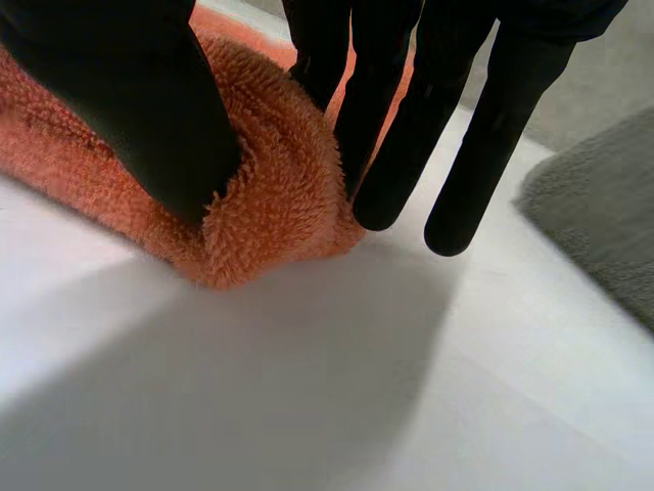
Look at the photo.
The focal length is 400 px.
Which is farther away in this picture, point (474,77) or point (472,422)? Point (474,77)
Next, the distance between point (472,422) and point (636,43). A rough figure will do. 53cm
Measure the straight-line distance from point (474,77) to point (488,398). A rough figure will do. 50cm
Between point (636,43) and point (480,361), what's closest to the camera? Point (480,361)
From the camera, how far is point (478,420)? A rough figure will do. 22cm
Can you tell how far point (488,398) is from the camera? A rough figure will do. 23cm
Give an estimate of the distance between point (480,361) and point (450,341). A rough figure will do. 2cm
Where along the depth axis is point (450,341), counting from the camera? A rough figure will do. 25cm
